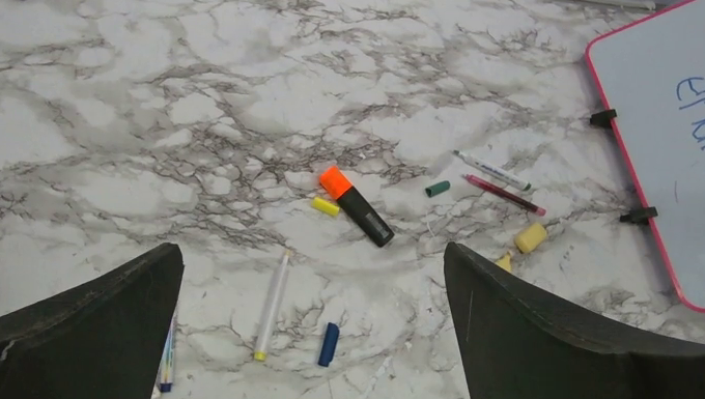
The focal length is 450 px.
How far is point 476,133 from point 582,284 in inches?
9.19

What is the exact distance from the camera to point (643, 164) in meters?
0.630

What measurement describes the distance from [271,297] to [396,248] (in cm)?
15.3

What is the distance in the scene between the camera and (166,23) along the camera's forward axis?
533 millimetres

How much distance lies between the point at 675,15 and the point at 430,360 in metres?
0.601

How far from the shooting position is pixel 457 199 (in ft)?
1.845

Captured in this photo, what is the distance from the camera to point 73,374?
83 mm

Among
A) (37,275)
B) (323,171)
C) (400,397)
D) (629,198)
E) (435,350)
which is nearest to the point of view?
(37,275)

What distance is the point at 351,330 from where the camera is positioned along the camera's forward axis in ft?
1.527

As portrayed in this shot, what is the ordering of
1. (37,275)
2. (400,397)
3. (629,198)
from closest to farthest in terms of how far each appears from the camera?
(37,275) < (400,397) < (629,198)

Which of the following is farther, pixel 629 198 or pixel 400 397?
pixel 629 198

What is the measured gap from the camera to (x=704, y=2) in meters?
0.637

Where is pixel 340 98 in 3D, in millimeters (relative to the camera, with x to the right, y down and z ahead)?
(-16, -127, 567)

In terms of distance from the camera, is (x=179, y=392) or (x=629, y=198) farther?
(x=629, y=198)

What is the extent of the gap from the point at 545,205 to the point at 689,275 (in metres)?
0.190

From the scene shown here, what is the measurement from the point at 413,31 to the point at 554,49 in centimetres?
24.7

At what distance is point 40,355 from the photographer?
7.4 cm

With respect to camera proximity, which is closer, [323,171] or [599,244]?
[323,171]

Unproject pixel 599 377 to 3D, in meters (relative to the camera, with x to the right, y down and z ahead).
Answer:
(0.035, 0.025, 0.065)

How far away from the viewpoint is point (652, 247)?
24.74 inches

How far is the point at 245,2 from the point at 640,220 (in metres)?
0.602

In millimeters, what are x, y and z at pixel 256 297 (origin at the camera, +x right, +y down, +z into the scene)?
(-97, 99, 448)

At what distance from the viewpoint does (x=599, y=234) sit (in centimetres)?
60.9
